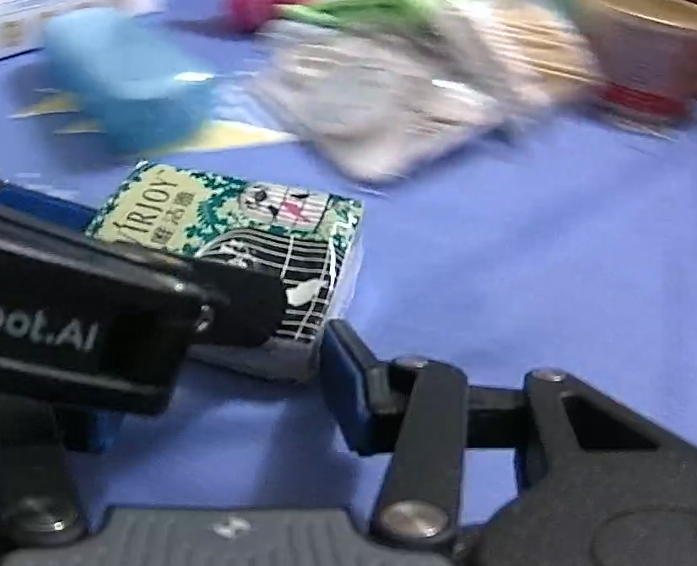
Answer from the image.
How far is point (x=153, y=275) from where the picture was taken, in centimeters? 9 centimeters from the camera.
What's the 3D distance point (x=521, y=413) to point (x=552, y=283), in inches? They're about 4 inches apart.
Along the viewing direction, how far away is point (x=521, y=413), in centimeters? Somewhere near 9 centimeters.
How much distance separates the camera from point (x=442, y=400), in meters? 0.09 meters from the camera.
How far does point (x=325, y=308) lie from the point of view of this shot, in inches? Estimated at 6 inches.
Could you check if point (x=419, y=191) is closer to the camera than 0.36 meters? yes
